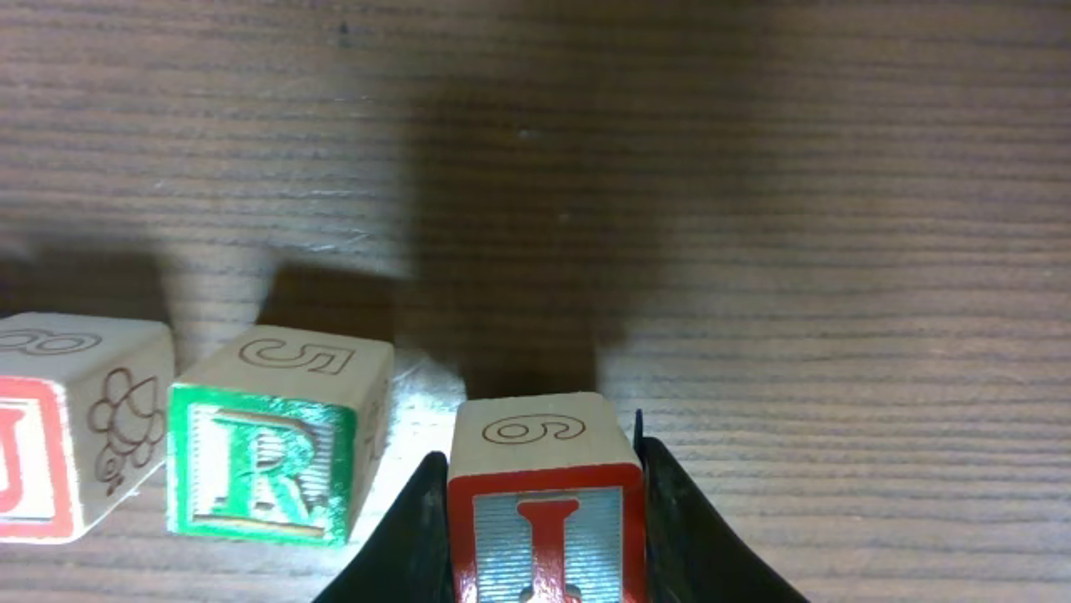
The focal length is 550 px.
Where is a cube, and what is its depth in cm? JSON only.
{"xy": [276, 436], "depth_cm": 8.7}
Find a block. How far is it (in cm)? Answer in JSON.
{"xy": [87, 367], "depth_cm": 9.0}
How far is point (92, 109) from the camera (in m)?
0.101
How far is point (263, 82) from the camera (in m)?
0.101
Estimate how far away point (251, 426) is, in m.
0.086
